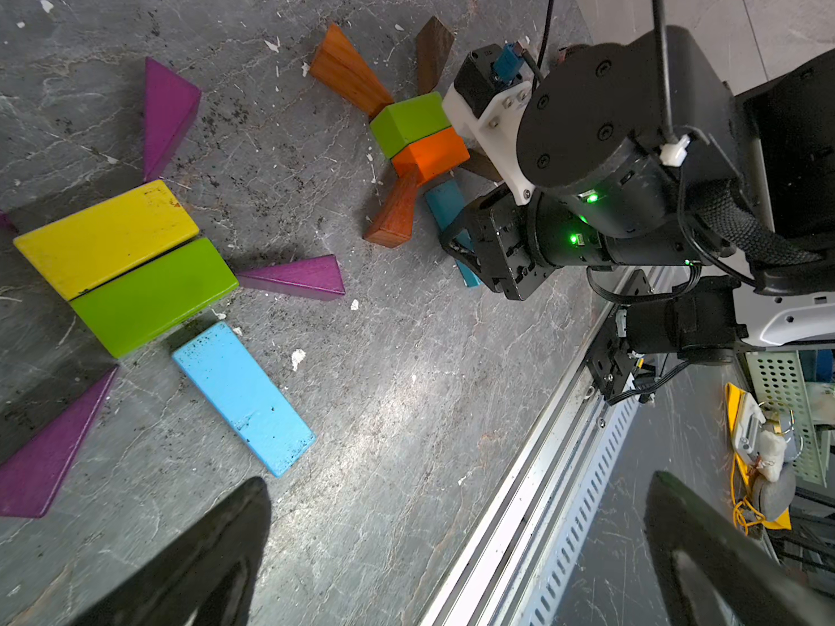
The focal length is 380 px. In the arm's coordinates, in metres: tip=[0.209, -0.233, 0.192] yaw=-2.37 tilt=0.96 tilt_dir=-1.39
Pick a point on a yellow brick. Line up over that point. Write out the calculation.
Yellow brick: at (103, 240)
Where the gripper would land: (282, 445)
Offset right in the image ≈ -0.092 m
Offset up in the image ≈ 0.089 m
Image right, in the arm's axes = (cos(yaw), sin(yaw)) = (cos(-2.37), sin(-2.37)) = (-0.717, -0.697)
Image up, in the arm's axes = (-sin(yaw), cos(yaw)) = (0.697, -0.717)
Move = offset right × image right + offset up × image up = -0.092 × (-0.717, -0.697) + 0.089 × (0.697, -0.717) = (0.128, 0.000) m
New position = tip + move = (0.209, -0.233) + (0.128, 0.000) = (0.337, -0.233) m
Length of the move = √(0.128² + 0.000²) = 0.128 m
Lined up already (within 0.02 m)? 0.128 ≥ 0.02, so no
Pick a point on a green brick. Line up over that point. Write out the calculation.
Green brick: at (140, 304)
Where the gripper would land: (282, 445)
Offset right in the image ≈ -0.074 m
Offset up in the image ≈ 0.064 m
Image right, in the arm's axes = (cos(yaw), sin(yaw)) = (cos(-2.37), sin(-2.37)) = (-0.717, -0.697)
Image up, in the arm's axes = (-sin(yaw), cos(yaw)) = (0.697, -0.717)
Move = offset right × image right + offset up × image up = -0.074 × (-0.717, -0.697) + 0.064 × (0.697, -0.717) = (0.098, 0.006) m
New position = tip + move = (0.209, -0.233) + (0.098, 0.006) = (0.307, -0.227) m
Length of the move = √(0.098² + 0.006²) = 0.098 m
Lined up already (within 0.02 m)? 0.098 ≥ 0.02, so no
